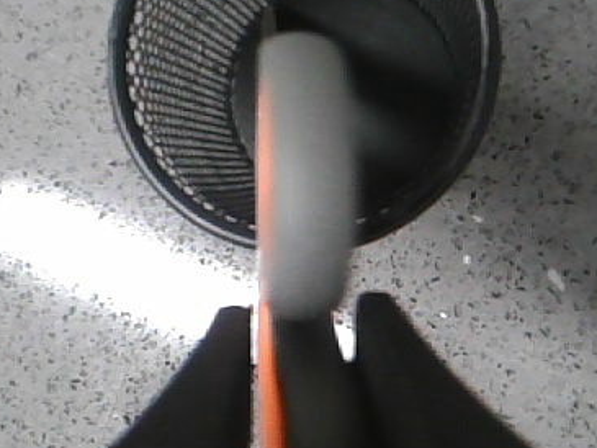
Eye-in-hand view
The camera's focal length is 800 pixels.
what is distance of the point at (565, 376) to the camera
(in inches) Estimated at 10.4 inches.
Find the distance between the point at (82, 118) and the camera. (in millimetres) Roughly 287 millimetres from the viewpoint.
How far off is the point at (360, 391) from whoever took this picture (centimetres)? 9.5 centimetres, roughly.
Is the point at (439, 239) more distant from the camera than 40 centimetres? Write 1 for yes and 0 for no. 0
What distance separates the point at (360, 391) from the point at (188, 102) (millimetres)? It comes to 168 millimetres.
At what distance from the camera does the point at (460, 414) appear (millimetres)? It's 84 millimetres away.
